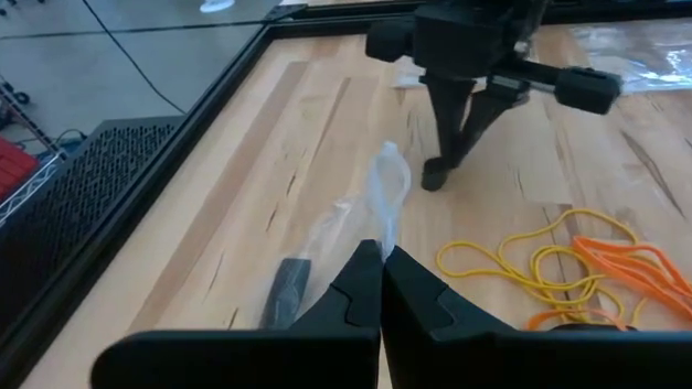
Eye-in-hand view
### Which is closer to the camera if you compare the point at (300, 146) and the point at (259, 50)?
It's the point at (300, 146).

### Which is closer to the camera if you compare the point at (666, 61) and the point at (455, 274)?
It's the point at (455, 274).

### Which is closer to the camera if you compare the point at (106, 248) and the point at (390, 268)?
It's the point at (390, 268).

### what depth is the point at (596, 162) at
(Unit: millimeters)
The depth is 294 millimetres.

### Quick check: how far is the point at (666, 61) from the point at (259, 50)? (Unit: millimeters)
They're about 493 millimetres apart.

### How much distance lies between the point at (300, 146) and the point at (455, 274), point to point? (Unit: millimeters)
Somewhere around 202 millimetres.

### How far apart, point to point, are the point at (390, 268) and the point at (106, 248)? (Unit: millimeters)
I get 295 millimetres.

